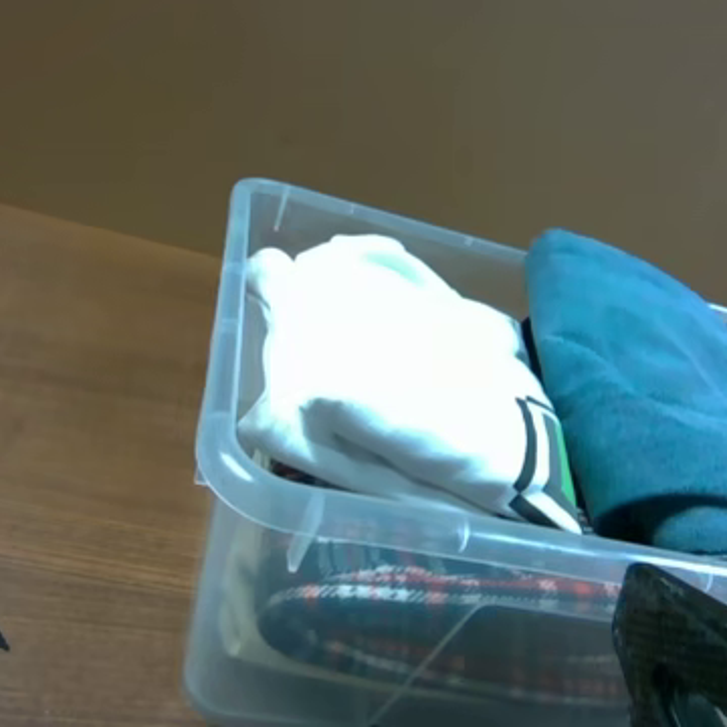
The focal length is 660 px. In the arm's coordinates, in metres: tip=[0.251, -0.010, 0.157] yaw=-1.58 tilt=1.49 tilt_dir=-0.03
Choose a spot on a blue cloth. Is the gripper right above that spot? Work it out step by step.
Blue cloth: pixel (709, 481)
Spot straight below the gripper: below the picture
Error right in the picture ≈ 0.184 m
Error up in the picture ≈ 0.138 m
Picture right, in the arm's axes = (cos(yaw), sin(yaw)) = (cos(-1.58), sin(-1.58)) = (-0.009, -1.000)
Picture up, in the arm's axes = (-sin(yaw), cos(yaw)) = (1.000, -0.009)
Move = error right × picture right + error up × picture up = 0.184 × (-0.009, -1.000) + 0.138 × (1.000, -0.009) = (0.136, -0.185) m
Target = tip + move = (0.251, -0.010) + (0.136, -0.185) = (0.387, -0.195) m
Distance to move = √(0.136² + (-0.185)²) = 0.230 m
Lined up (within 0.02 m)? 0.230 ≥ 0.02, so no
